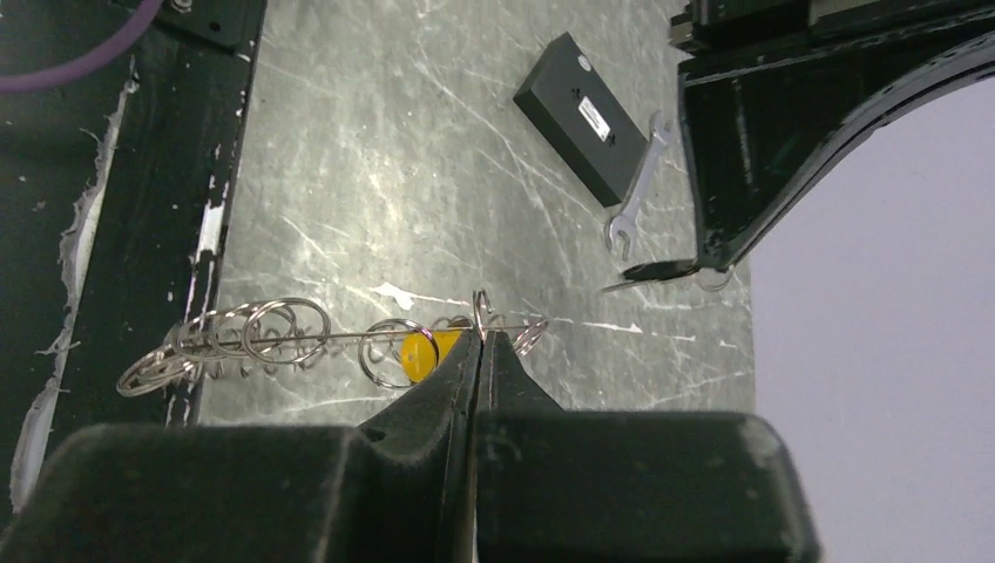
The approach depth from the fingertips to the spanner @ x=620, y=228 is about 0.33 meters.
